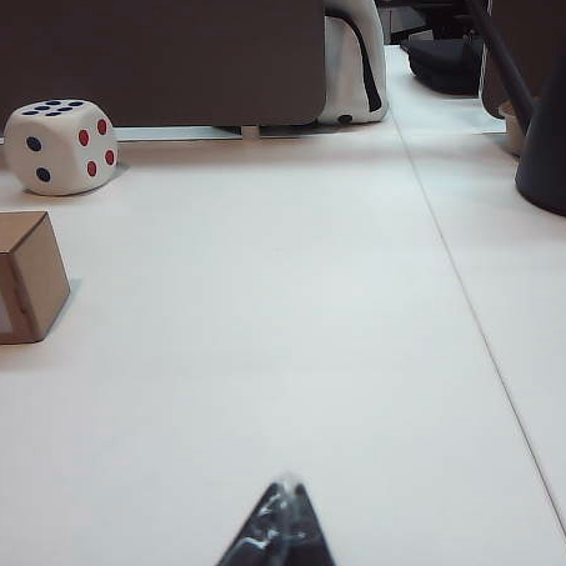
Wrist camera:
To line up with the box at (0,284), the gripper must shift left.
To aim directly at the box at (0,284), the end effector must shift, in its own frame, down.
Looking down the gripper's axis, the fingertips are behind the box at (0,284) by 22.9 cm.
